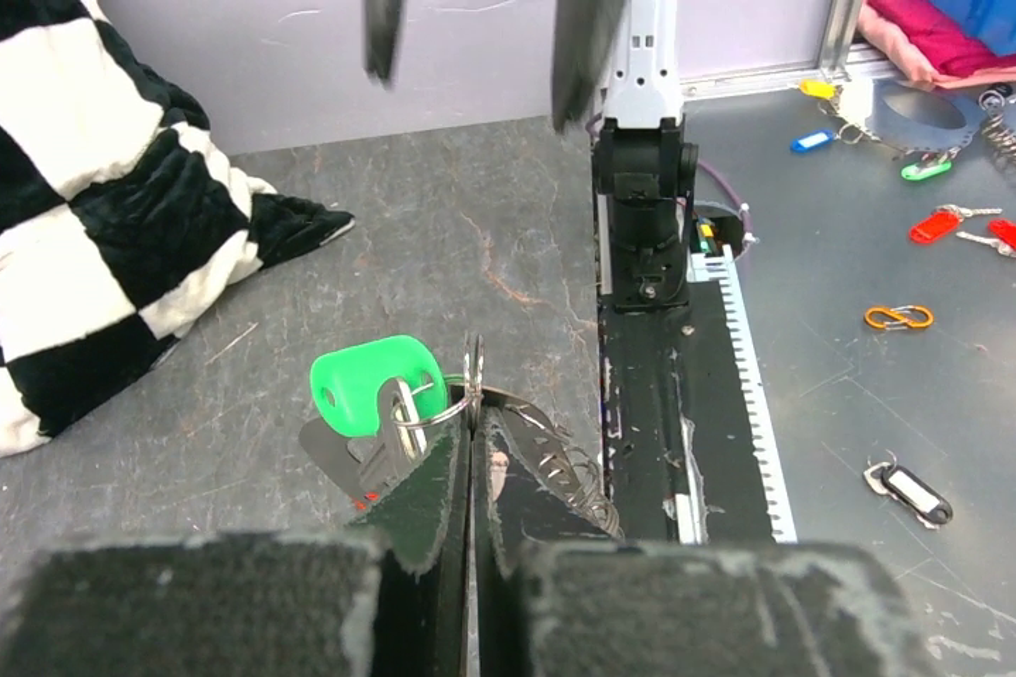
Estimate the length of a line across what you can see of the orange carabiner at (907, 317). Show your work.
Real size ≈ 5.5 cm
Edge pixels: (864, 319), (933, 316)
Apparent size = √((933 - 864)² + (319 - 316)²) = 69 px
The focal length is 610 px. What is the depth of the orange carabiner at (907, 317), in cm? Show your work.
Depth = focal length · real size / apparent size = 610 · 5.5 / 69 = 48.6 cm
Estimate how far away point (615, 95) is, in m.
0.493
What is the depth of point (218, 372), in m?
0.635
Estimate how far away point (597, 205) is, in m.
0.692
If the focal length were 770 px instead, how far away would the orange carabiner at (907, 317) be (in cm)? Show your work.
Depth = focal length · real size / apparent size = 770 · 5.5 / 69 = 61.4 cm
